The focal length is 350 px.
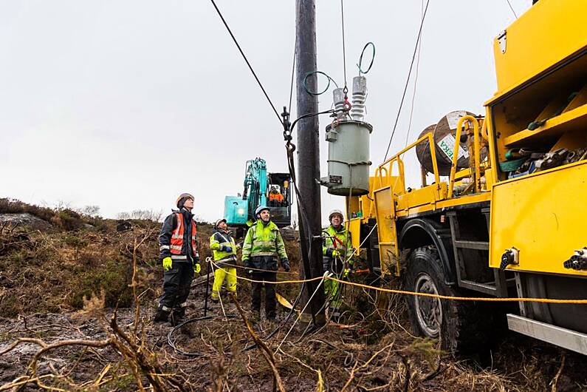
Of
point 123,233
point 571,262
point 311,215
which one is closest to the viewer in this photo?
point 571,262

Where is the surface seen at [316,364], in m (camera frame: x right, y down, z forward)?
(0.20, 1.43, 2.96)

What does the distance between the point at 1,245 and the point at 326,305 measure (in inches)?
357

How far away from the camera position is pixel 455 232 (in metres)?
3.33

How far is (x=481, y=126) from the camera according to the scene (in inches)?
136

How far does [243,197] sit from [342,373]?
1375 cm

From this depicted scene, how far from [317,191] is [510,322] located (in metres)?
2.37

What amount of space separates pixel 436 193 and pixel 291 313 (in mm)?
2079

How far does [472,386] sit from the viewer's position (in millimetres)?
2693

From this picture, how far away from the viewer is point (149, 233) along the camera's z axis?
19.8 feet

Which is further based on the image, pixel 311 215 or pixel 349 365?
pixel 311 215

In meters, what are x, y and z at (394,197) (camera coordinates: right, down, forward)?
(1.43, 0.02, 4.91)

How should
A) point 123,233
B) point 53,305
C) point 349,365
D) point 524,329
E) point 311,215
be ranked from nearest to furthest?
point 524,329 → point 349,365 → point 311,215 → point 53,305 → point 123,233

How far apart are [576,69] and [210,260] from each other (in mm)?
4976

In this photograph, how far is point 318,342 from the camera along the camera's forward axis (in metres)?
3.68

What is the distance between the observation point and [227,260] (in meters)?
7.04

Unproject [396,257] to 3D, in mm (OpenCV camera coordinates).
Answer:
(1363, 809, 4602)

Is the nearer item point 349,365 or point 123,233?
point 349,365

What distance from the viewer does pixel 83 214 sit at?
1662 centimetres

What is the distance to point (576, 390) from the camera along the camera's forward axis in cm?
262

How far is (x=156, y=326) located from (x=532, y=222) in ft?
16.0

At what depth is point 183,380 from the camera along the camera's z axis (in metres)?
2.77

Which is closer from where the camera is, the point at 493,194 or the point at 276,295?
the point at 493,194
